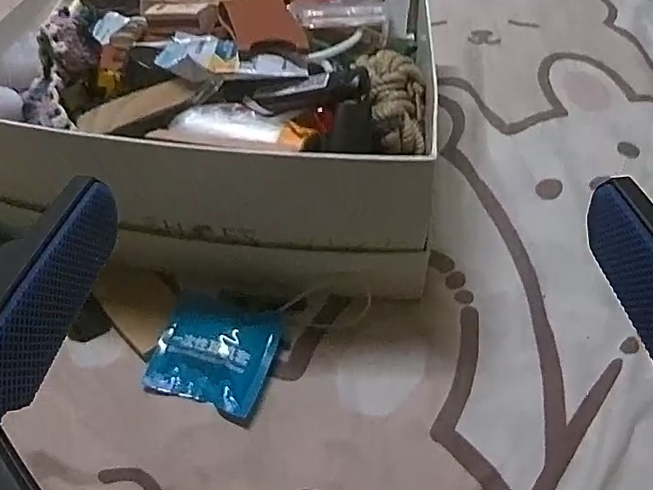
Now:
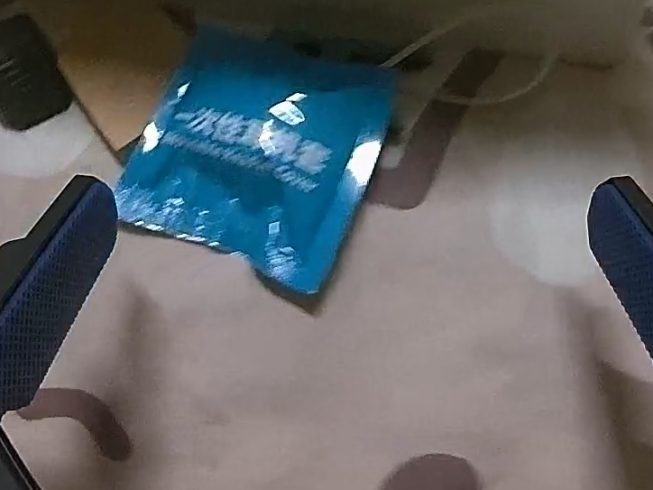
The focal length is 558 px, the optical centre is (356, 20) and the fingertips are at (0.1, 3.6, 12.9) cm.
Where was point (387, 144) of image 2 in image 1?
[281, 349]
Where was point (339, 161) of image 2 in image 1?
[256, 358]
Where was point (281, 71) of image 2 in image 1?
[226, 315]
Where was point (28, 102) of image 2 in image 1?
[85, 326]
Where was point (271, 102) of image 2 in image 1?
[221, 331]
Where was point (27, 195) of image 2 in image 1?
[93, 376]
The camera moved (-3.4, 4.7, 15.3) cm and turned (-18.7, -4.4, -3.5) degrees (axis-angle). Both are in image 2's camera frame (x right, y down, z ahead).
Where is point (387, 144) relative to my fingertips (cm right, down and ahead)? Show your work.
Match in image 1: (281, 349)
Lens distortion: too large to triangulate
Depth by eye: about 15.5 cm
Right of the camera = (x - centre x) * depth / focal length = (387 - 356) * 15.5 / 558 = 0.9 cm
Down from the camera = (y - centre y) * depth / focal length = (144 - 20) * 15.5 / 558 = 3.4 cm
Offset = (right, down, depth) - fingertips = (0.9, 3.4, 15.5) - (0.1, 3.6, 12.9) = (0.8, -0.2, 2.6) cm
Would the fingertips close on that exact spot? no
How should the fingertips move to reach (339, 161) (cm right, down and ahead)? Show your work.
Match in image 1: (256, 358)
Lens distortion: too large to triangulate
Depth by eye: about 14.0 cm
Right of the camera = (x - centre x) * depth / focal length = (339 - 356) * 14.0 / 558 = -0.4 cm
Down from the camera = (y - centre y) * depth / focal length = (161 - 20) * 14.0 / 558 = 3.5 cm
Offset = (right, down, depth) - fingertips = (-0.4, 3.5, 14.0) - (0.1, 3.6, 12.9) = (-0.5, -0.1, 1.1) cm
Would the fingertips close on that exact spot? maybe
